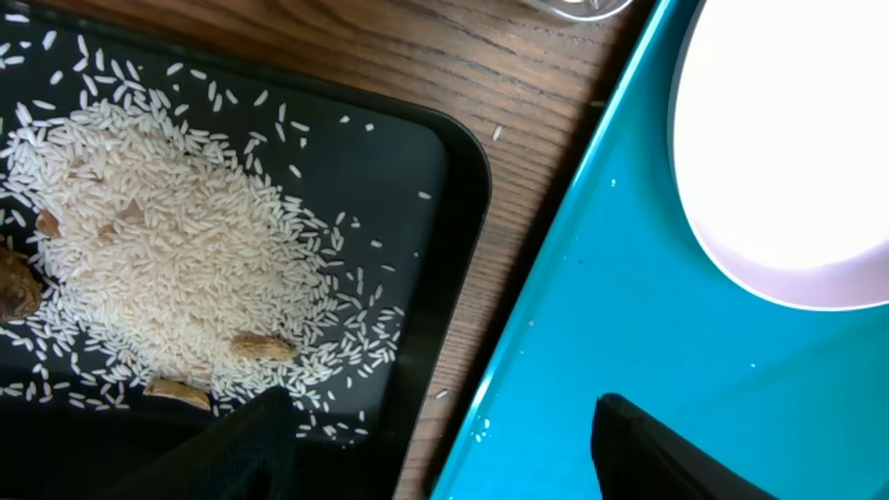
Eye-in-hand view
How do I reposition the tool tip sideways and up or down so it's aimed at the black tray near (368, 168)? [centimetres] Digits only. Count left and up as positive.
(3.0, 2.3)

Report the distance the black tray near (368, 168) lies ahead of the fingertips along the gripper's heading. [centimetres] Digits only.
10.3

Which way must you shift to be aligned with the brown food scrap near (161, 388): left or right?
left

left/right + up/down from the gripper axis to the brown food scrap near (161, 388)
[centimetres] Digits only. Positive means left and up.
(12.9, -7.4)

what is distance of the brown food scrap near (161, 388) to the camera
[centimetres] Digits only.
20.5

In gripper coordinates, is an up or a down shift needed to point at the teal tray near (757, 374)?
down

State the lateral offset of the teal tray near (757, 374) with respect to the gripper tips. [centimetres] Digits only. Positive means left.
-16.7

